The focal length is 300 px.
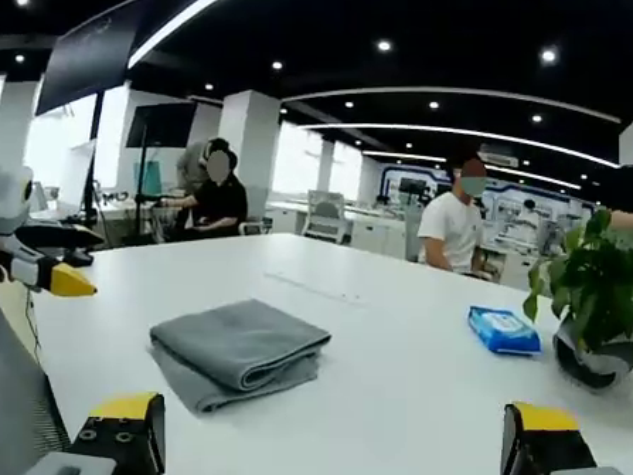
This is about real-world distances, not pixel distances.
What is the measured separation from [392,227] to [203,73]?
10.898 feet

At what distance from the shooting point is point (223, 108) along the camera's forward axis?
4.40 m

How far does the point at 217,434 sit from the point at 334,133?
5.38 m

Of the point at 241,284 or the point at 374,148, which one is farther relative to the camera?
the point at 374,148

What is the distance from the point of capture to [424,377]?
353 millimetres

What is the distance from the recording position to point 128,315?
40.8cm

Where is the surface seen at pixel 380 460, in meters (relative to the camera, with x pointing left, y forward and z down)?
(-0.055, 0.207, 0.195)

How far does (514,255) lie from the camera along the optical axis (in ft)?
7.26

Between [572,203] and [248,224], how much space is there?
5.66 m

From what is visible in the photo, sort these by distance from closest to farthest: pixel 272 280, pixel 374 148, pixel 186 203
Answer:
pixel 272 280 < pixel 186 203 < pixel 374 148

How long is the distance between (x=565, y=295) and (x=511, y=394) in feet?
0.67

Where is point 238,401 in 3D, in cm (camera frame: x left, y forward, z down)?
(8.3, 27.1, 16.9)

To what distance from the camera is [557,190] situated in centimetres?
435.5

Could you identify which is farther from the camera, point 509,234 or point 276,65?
point 276,65

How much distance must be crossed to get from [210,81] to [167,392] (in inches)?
178.33

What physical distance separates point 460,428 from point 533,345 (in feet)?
0.94

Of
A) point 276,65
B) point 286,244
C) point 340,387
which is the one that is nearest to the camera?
point 340,387

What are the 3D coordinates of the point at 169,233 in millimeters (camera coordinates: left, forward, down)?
(1184, 2206, -52)

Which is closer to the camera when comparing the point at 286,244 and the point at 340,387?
the point at 340,387

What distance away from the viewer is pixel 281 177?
16.054 feet

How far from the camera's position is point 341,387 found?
1.056ft

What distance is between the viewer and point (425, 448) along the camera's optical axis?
220 millimetres

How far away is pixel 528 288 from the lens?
6.885 feet
